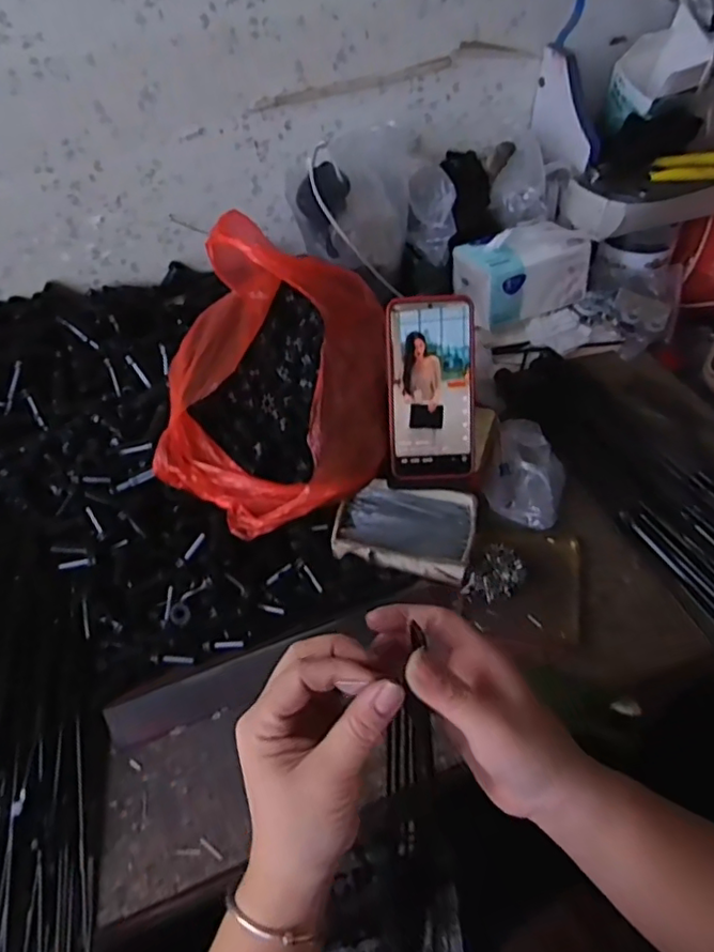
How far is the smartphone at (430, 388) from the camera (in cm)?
57.4
